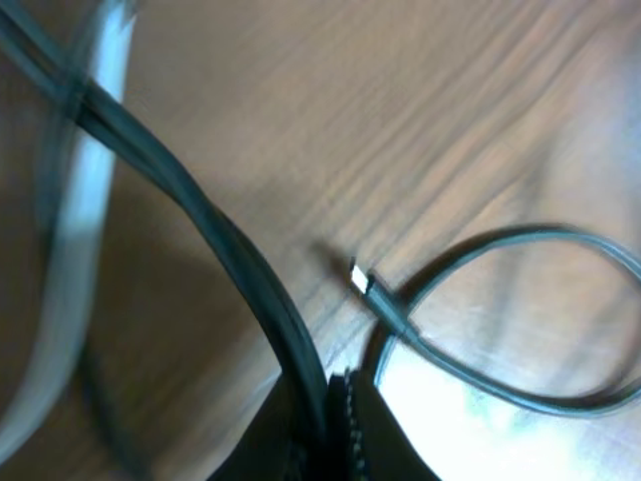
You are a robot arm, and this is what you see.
checking depth order, the surface at (234, 221) or the surface at (454, 22) nearer the camera? -> The surface at (234, 221).
Estimate depth: the surface at (399, 47). In inches, please. -> 6.0in.
How far apart are the surface at (399, 47) and the surface at (438, 430) in real space, point to point? In inches, please. -> 5.2in.
How much distance lies between the surface at (234, 221) and the surface at (620, 154), point to point? In inches, please. -> 6.1in.
depth of the surface at (250, 357)
In inches, please. -> 5.1in.
